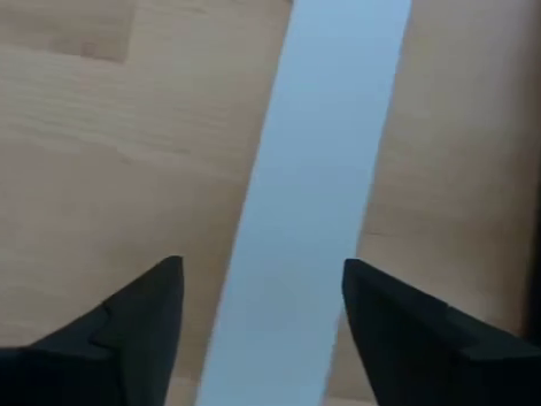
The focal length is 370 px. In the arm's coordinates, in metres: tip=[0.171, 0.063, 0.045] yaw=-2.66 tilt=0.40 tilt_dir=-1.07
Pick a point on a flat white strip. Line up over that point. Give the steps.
Flat white strip: pixel (321, 173)
Going straight down, the gripper lands at: (255, 256)
Error right in the image: about 0.028 m
Error up in the image: about 0.037 m
Image right, in the arm's axes = (cos(yaw), sin(yaw)) = (cos(-2.66), sin(-2.66)) = (-0.886, -0.463)
Image up, in the arm's axes = (-sin(yaw), cos(yaw)) = (0.463, -0.886)
Move = error right * image right + error up * image up = 0.028 * (-0.886, -0.463) + 0.037 * (0.463, -0.886) = (-0.008, -0.046) m
Goal = tip + move = (0.171, 0.063) + (-0.008, -0.046) = (0.163, 0.017) m
Length of the move = sqrt((-0.008)^2 + (-0.046)^2) = 0.047 m
Lined up before the move (within 0.02 m)? 0.047 >= 0.02, so no
